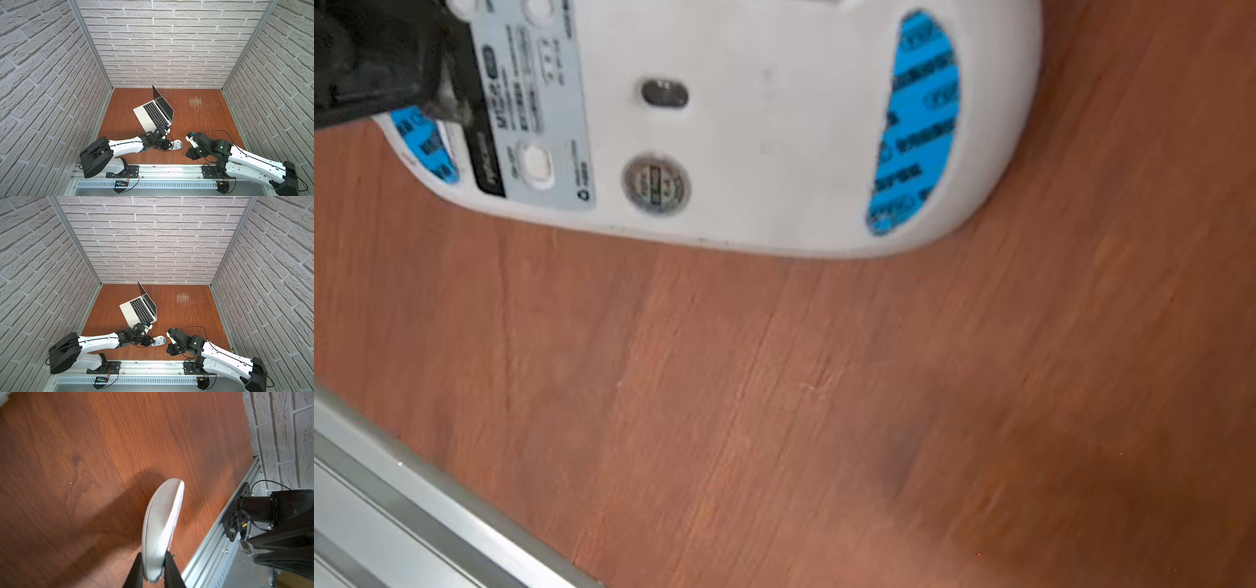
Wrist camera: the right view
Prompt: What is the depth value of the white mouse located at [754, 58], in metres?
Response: 0.130 metres

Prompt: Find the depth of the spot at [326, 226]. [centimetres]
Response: 21.5 centimetres

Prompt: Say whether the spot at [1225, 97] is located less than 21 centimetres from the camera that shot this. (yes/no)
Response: yes

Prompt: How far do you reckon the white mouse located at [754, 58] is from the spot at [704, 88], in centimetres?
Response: 1.0 centimetres

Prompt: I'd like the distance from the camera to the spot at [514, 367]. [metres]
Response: 0.193 metres

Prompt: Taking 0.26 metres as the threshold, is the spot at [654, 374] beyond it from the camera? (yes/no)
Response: no

